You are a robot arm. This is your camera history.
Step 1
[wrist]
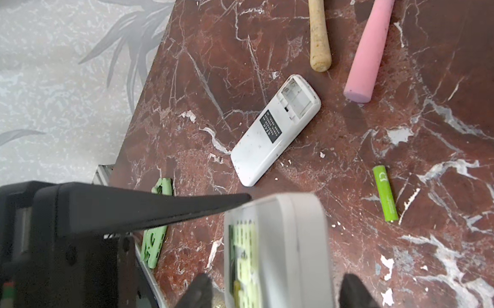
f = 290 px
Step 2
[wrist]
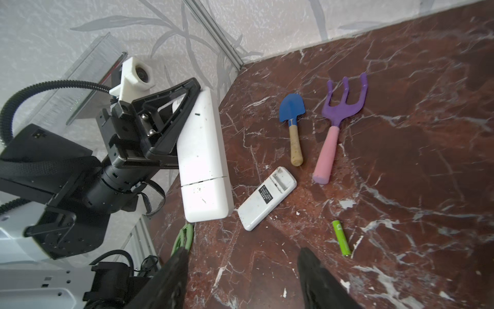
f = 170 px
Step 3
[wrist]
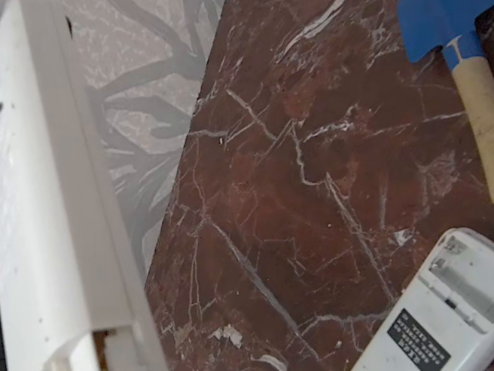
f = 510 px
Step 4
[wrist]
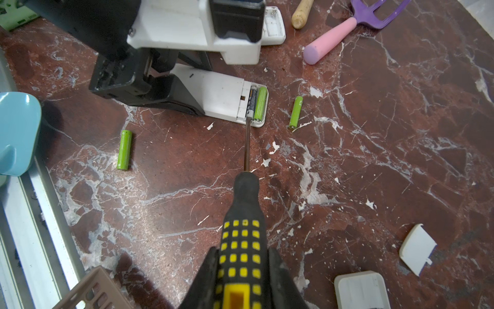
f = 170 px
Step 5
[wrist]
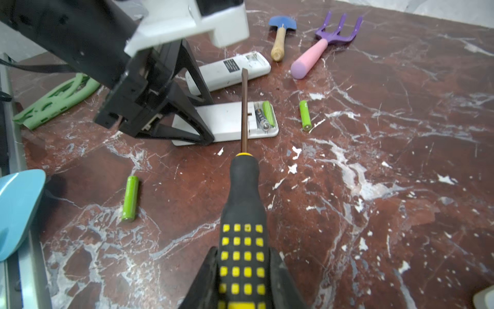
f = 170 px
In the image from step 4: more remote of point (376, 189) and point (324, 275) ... point (376, 189)
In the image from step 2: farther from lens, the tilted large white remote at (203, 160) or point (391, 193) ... point (391, 193)
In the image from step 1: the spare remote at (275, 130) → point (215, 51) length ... 21.4 cm
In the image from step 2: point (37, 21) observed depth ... 44.1 cm
